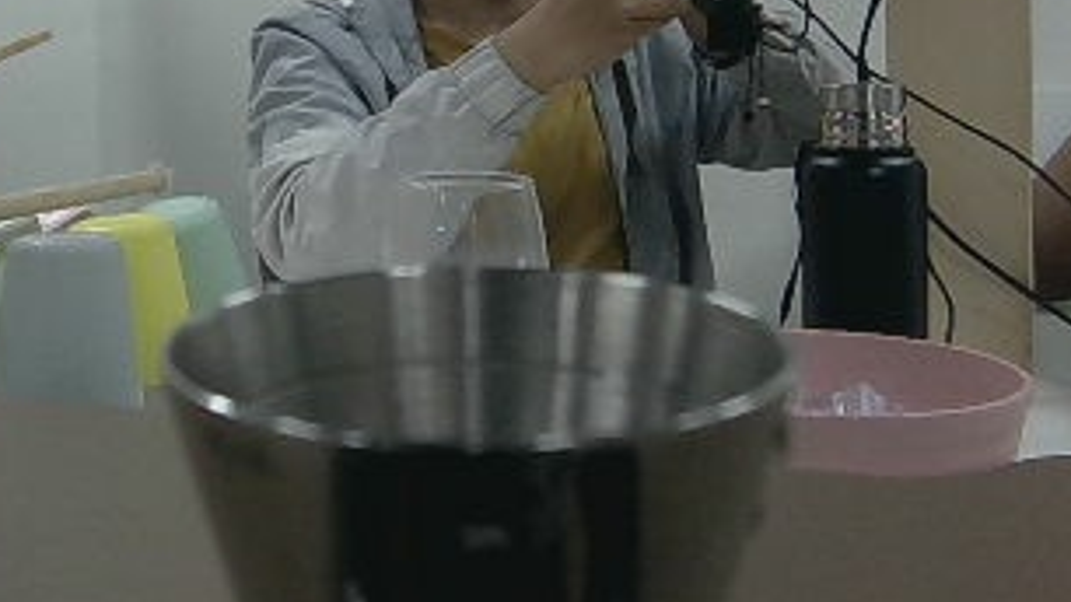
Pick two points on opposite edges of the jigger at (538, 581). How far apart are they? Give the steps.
Physical size ≈ 6.5 cm
Opposite edges: (232, 581), (729, 581)
Size in pixels = 729 − 232 = 497 px
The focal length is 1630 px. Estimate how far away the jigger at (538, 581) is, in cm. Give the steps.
Distance from the camera = focal length × physical size / size in pixels = 1630 × 6.5 / 497 = 21.3 cm
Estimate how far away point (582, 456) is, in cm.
19.5
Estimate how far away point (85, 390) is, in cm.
77.7
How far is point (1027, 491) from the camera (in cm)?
53.4
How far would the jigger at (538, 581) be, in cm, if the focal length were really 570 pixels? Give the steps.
Distance from the camera = focal length × physical size / size in pixels = 570 × 6.5 / 497 = 7.5 cm
